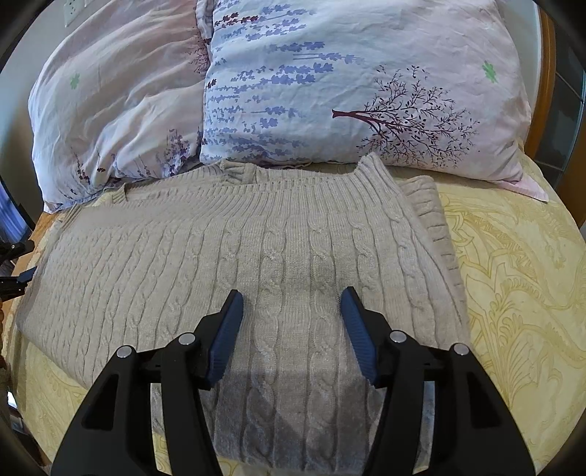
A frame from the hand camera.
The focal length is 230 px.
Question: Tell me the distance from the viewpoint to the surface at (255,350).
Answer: About 95 mm.

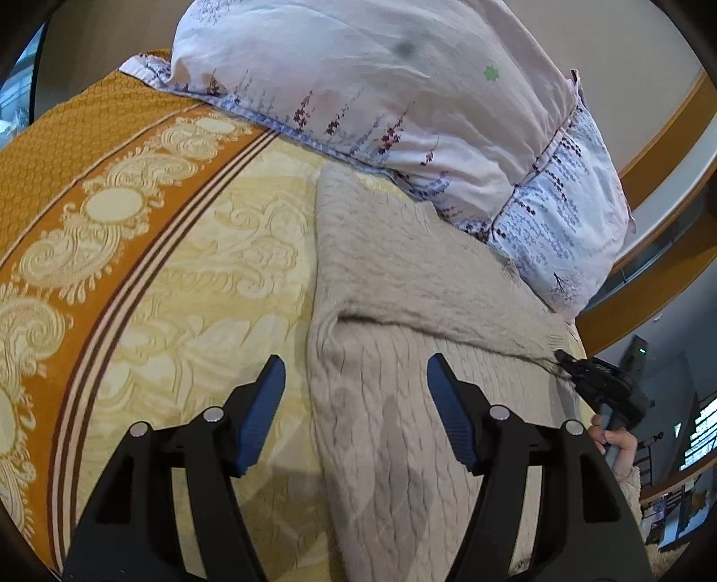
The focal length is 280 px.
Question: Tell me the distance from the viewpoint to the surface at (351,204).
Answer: About 221 mm.

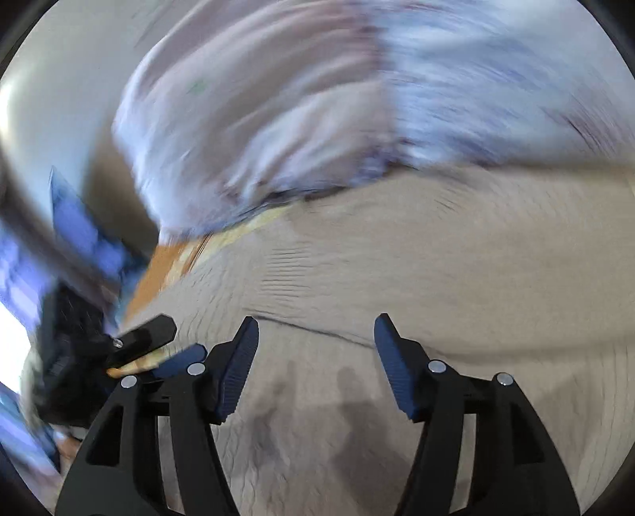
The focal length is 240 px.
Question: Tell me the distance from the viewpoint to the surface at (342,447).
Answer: About 131 mm.

